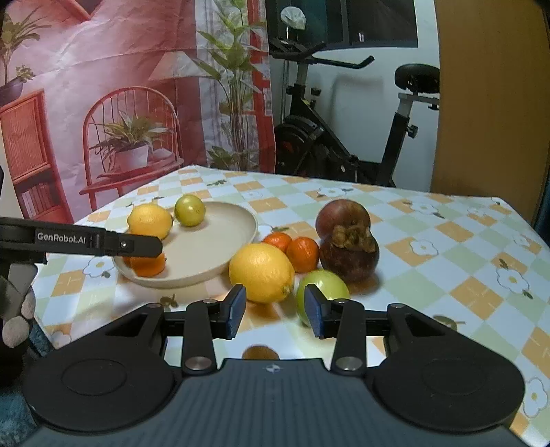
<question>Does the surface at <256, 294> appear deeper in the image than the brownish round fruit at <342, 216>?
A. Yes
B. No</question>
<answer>B</answer>
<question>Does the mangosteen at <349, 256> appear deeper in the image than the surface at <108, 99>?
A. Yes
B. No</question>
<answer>B</answer>
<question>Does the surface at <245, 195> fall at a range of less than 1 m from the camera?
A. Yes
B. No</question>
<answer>A</answer>
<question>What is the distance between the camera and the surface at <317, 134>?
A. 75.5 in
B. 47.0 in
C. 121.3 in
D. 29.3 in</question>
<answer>B</answer>
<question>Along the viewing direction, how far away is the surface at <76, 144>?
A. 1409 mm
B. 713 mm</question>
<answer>B</answer>
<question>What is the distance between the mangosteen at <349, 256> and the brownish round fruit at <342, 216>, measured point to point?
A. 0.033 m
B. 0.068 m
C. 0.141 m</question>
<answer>B</answer>
